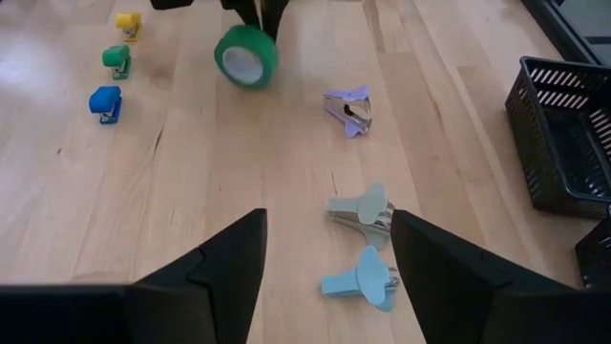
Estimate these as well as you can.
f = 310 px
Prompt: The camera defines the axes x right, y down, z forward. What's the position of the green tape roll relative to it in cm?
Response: (-6.1, -12.5, 31.9)

